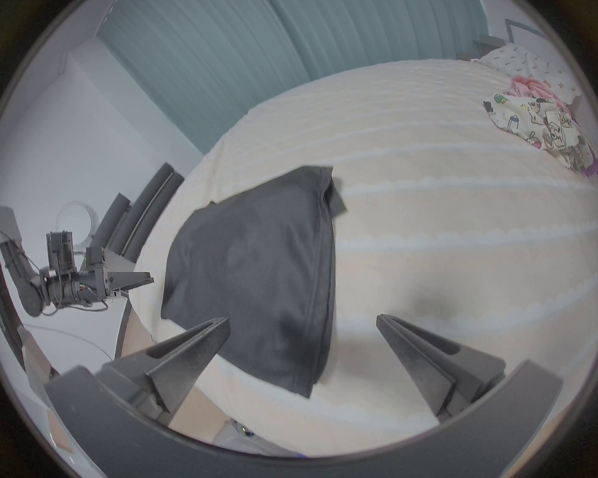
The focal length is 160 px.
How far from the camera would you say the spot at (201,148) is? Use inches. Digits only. 71.5
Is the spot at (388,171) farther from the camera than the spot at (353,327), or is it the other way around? spot at (388,171)
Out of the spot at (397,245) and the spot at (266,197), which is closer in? spot at (397,245)
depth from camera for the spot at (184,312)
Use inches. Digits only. 8.2
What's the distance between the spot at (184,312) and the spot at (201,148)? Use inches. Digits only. 94.1
